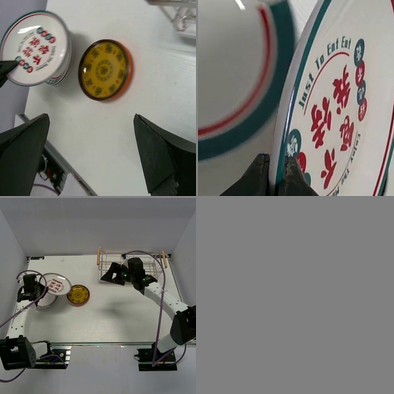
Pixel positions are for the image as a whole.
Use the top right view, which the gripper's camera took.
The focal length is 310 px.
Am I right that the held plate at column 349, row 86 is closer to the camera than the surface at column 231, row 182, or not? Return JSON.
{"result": true}
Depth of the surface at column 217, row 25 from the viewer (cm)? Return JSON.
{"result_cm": 28.0}
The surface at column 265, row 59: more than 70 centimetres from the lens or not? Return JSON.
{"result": false}
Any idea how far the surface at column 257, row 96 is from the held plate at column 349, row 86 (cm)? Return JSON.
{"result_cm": 13.2}
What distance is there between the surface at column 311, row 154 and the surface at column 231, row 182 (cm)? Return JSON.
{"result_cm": 16.4}
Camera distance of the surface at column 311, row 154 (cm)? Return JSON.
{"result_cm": 16.3}
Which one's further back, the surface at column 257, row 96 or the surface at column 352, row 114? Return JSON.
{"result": "surface at column 257, row 96"}
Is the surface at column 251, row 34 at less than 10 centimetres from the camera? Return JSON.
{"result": false}
